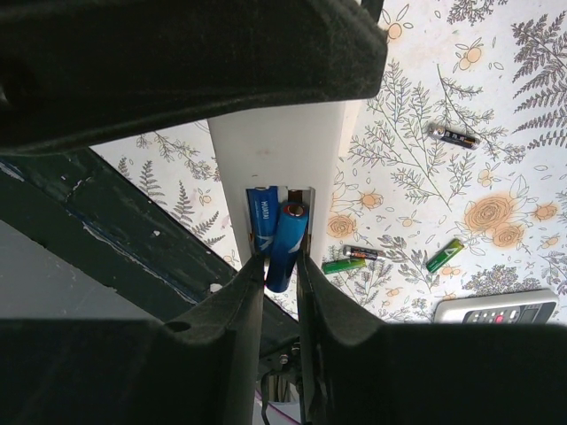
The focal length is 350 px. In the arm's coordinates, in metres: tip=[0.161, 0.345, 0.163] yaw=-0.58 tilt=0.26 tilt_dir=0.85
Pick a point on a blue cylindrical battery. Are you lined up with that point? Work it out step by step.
Blue cylindrical battery: at (289, 230)
Where the gripper would land: (280, 261)
Error right in the image: about 0.004 m
Error up in the image: about 0.027 m
Image right, in the arm's axes = (cos(yaw), sin(yaw)) = (cos(-0.58), sin(-0.58)) = (0.836, -0.548)
Image up, in the arm's axes = (-sin(yaw), cos(yaw)) = (0.548, 0.836)
Move = error right * image right + error up * image up = 0.004 * (0.836, -0.548) + 0.027 * (0.548, 0.836) = (0.018, 0.020) m
New position = tip + move = (0.161, 0.345) + (0.018, 0.020) = (0.179, 0.365) m
Length of the move = sqrt(0.018^2 + 0.020^2) = 0.027 m
Lined up (within 0.02 m)? 0.027 >= 0.02, so no
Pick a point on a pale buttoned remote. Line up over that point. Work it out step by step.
Pale buttoned remote: at (496, 310)
Where the gripper would land: (280, 261)
Error right in the image: about 0.246 m
Error up in the image: about -0.213 m
Image right, in the arm's axes = (cos(yaw), sin(yaw)) = (cos(-0.58), sin(-0.58)) = (0.836, -0.548)
Image up, in the arm's axes = (-sin(yaw), cos(yaw)) = (0.548, 0.836)
Move = error right * image right + error up * image up = 0.246 * (0.836, -0.548) + (-0.213) * (0.548, 0.836) = (0.089, -0.313) m
New position = tip + move = (0.161, 0.345) + (0.089, -0.313) = (0.250, 0.032) m
Length of the move = sqrt(0.089^2 + (-0.313)^2) = 0.325 m
Lined up to begin with (within 0.02 m)? 0.325 >= 0.02, so no
